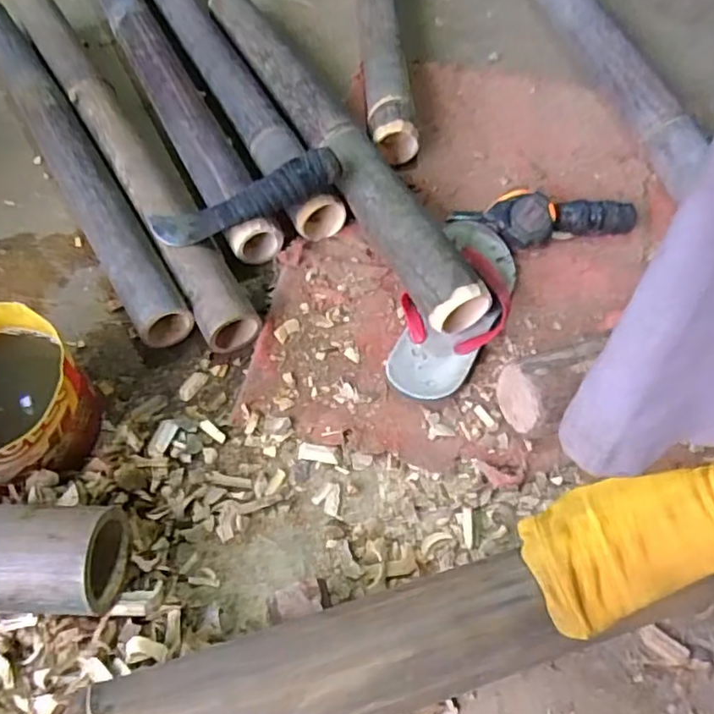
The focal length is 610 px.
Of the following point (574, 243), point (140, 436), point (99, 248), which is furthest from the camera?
point (574, 243)

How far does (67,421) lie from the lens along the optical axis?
0.507 m

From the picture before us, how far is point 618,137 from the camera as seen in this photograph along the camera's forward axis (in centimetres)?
76.1

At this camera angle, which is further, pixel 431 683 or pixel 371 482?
pixel 371 482

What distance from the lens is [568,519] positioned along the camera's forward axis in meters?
0.441

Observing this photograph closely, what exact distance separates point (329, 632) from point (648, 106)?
25.79 inches

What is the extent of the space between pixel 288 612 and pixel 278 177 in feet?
1.356

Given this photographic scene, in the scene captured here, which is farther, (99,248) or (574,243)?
(574,243)

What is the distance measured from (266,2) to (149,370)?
637mm

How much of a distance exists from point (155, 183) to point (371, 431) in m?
0.362

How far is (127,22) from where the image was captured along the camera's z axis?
82.3 cm

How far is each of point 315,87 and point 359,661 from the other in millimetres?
612

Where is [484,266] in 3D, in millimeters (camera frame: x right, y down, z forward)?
(131, -93, 646)

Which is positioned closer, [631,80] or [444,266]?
[444,266]

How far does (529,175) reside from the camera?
72.7 centimetres

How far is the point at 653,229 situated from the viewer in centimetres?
69.5

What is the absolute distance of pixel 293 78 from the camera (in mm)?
739

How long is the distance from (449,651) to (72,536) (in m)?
0.269

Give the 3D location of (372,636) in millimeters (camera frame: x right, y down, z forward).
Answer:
(9, 182, 393)

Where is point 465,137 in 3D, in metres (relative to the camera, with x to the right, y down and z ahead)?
(0.131, -0.269, 0.764)

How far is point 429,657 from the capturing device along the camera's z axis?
389mm

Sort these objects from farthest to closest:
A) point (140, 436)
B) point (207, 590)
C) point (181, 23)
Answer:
point (181, 23), point (140, 436), point (207, 590)

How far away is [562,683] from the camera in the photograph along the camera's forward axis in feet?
1.551
